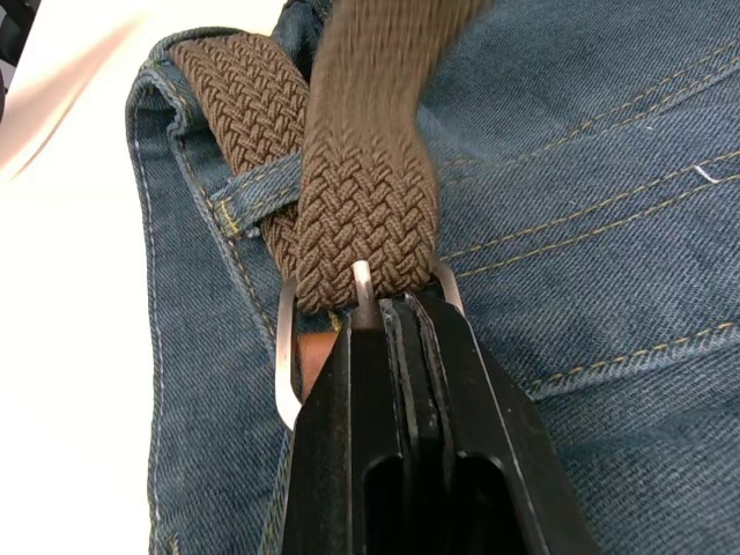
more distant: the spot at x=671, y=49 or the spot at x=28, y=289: the spot at x=28, y=289
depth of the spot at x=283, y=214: 113 millimeters
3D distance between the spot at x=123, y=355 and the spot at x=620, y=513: 136 millimeters
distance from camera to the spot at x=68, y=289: 169 millimeters
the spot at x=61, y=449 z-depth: 130 millimeters
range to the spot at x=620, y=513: 76 millimeters
